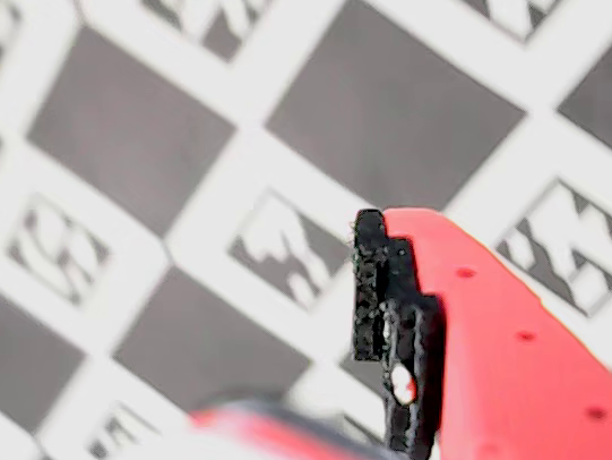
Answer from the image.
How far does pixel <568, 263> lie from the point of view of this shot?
9.5 inches or so.

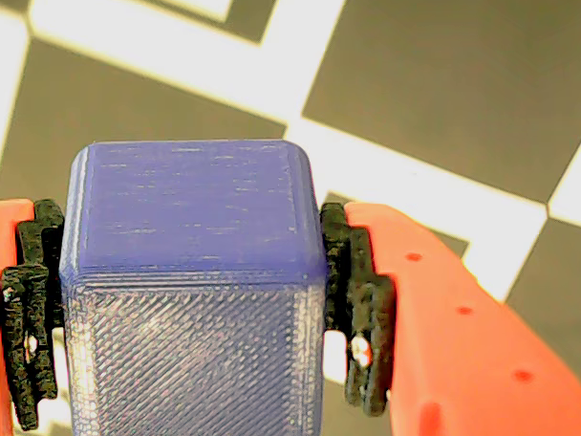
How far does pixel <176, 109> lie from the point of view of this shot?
6.7 inches or so.

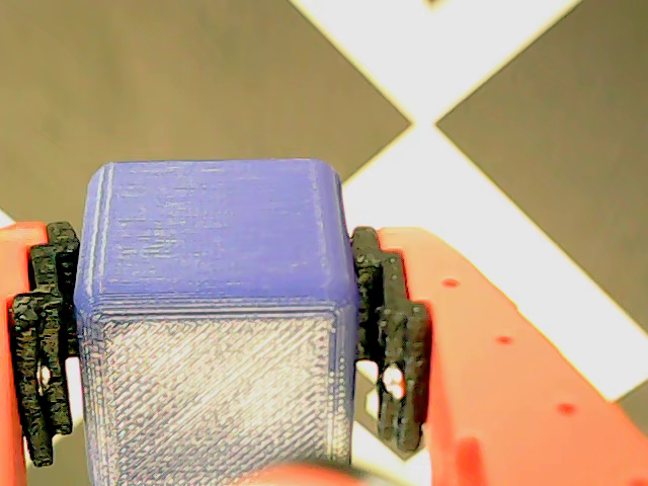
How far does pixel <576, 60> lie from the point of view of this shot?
4.2 inches or so.

